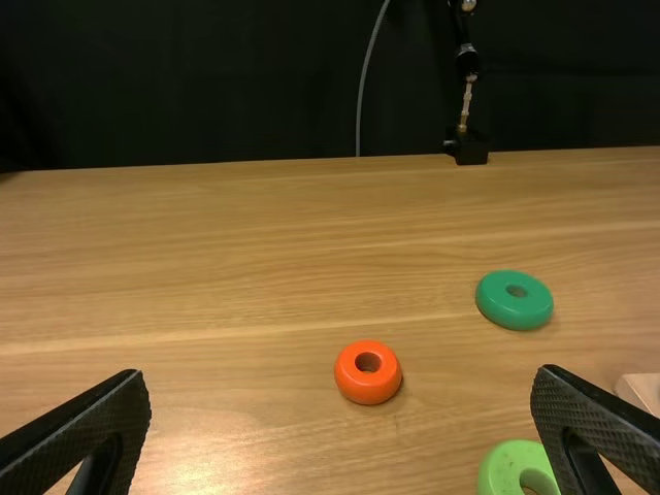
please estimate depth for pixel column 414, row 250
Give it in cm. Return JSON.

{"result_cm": 40.2}

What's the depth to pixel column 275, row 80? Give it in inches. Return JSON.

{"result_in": 25.1}

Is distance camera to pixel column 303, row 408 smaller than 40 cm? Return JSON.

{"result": true}

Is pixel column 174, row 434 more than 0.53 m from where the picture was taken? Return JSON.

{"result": false}

